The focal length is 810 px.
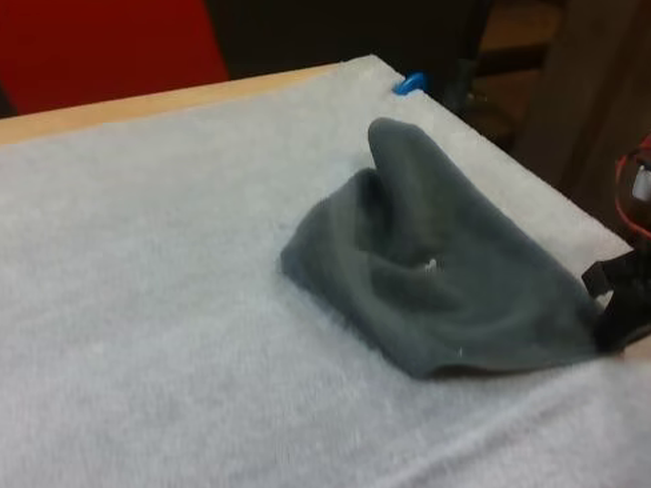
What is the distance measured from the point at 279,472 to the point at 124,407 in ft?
0.308

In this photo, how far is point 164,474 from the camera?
1.412ft

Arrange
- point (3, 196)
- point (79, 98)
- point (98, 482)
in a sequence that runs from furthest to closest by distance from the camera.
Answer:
1. point (79, 98)
2. point (3, 196)
3. point (98, 482)

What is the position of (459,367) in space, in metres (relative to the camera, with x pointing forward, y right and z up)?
(0.513, 0.086, -0.079)

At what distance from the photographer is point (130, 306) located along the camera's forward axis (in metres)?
0.512

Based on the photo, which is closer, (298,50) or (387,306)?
(387,306)

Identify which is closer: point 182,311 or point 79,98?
point 182,311

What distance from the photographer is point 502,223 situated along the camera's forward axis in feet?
1.973

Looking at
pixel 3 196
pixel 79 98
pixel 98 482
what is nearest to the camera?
pixel 98 482

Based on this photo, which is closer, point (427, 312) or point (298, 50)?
point (427, 312)

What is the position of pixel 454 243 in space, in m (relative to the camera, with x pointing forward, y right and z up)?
(0.598, 0.095, 0.001)

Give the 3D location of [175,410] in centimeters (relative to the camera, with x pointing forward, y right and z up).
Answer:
(46.1, -8.4, -9.4)

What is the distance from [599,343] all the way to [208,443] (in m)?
0.269

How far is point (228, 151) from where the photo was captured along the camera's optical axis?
641 millimetres

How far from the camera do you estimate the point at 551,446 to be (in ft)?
1.567

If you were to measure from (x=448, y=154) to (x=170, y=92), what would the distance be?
0.236 meters

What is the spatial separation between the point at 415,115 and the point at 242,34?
0.652 feet

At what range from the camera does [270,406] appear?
471 millimetres

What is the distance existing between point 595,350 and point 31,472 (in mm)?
355

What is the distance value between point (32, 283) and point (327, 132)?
27.2cm

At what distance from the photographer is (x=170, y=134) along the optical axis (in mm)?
645

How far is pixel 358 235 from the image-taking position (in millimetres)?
587

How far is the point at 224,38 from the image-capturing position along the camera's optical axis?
2.605 feet
